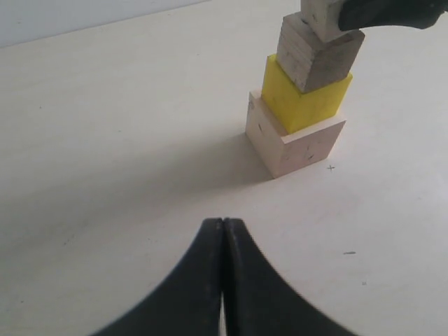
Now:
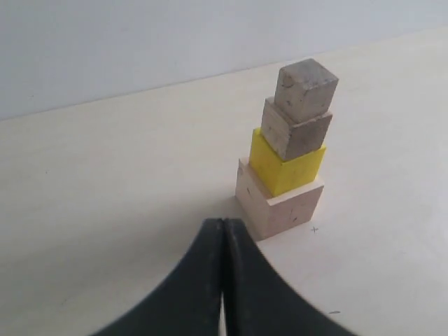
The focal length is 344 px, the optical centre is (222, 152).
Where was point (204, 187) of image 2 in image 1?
[211, 123]
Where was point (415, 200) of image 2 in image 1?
[443, 135]
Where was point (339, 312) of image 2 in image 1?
[354, 253]
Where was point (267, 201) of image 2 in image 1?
[281, 138]
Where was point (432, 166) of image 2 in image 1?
out of view
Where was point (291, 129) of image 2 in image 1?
[315, 53]
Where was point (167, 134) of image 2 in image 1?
[170, 64]
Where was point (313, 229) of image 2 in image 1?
[330, 168]
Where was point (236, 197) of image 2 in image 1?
[246, 134]
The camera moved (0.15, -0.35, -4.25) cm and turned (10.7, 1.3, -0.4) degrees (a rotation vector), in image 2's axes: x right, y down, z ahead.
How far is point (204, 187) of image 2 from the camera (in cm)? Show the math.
In image 1: (211, 123)
Lens distortion: small
With the camera's turn undone = (211, 123) rotated by (-10.7, -1.3, 0.4) degrees = (203, 187)
Shift in x = 203 - 204 = -1 px, too small to triangulate
Estimated depth ≈ 51.1 cm
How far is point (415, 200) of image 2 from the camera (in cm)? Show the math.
In image 1: (443, 135)
Lens distortion: small
With the camera's turn undone = (443, 135) rotated by (-10.7, -1.3, 0.4) degrees = (434, 201)
Shift in x = 434 - 415 = 19 px
Pixels from centre = 434 - 222 = 212 px
Depth = (focal length * move right - pixels from centre * move ahead) / shift = (344 * 0.15 - 212 * (-4.25)) / 19 = (51.6 - (-901)) / 19 = 952.6 / 19 = 50.1 cm
